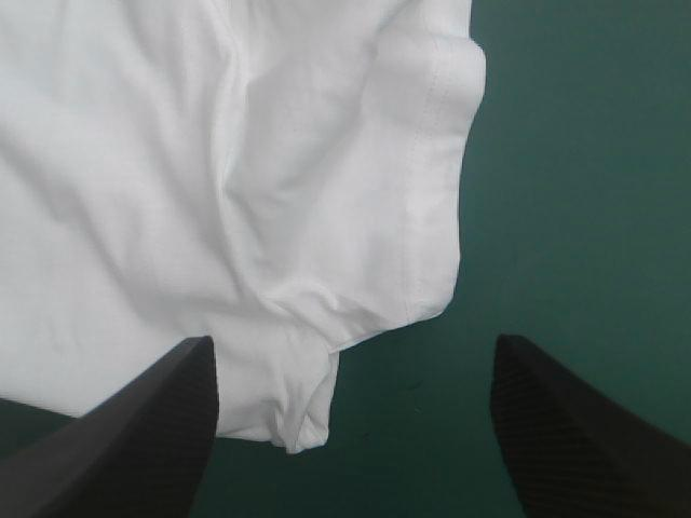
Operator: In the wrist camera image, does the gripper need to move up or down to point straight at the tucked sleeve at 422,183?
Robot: up
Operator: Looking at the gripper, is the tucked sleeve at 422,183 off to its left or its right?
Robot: right
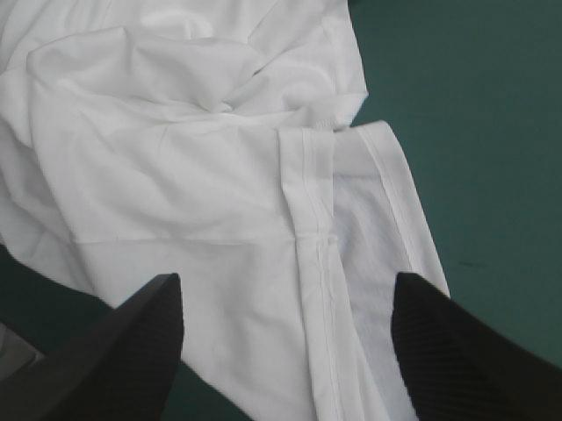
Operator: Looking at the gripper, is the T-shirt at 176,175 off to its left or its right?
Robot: left
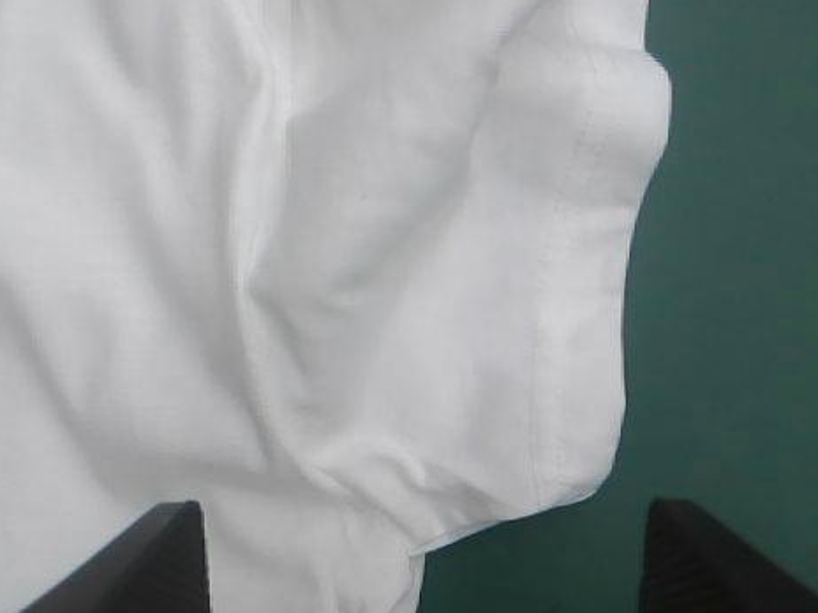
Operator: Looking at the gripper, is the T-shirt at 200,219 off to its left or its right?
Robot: left
